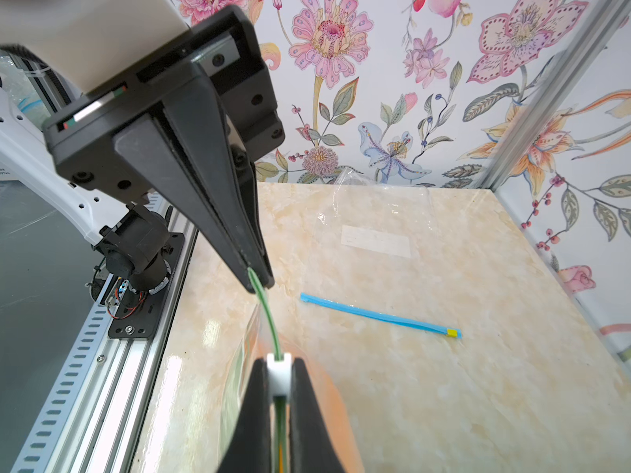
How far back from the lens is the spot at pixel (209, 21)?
Approximately 98mm.
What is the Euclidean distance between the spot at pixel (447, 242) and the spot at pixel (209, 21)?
Approximately 587mm.
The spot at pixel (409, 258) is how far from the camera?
Approximately 549mm.
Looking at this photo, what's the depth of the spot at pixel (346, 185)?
Approximately 639mm.
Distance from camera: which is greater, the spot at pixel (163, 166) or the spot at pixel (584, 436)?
The spot at pixel (584, 436).
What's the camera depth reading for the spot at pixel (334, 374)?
Approximately 401mm.
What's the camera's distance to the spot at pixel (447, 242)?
Approximately 587mm.
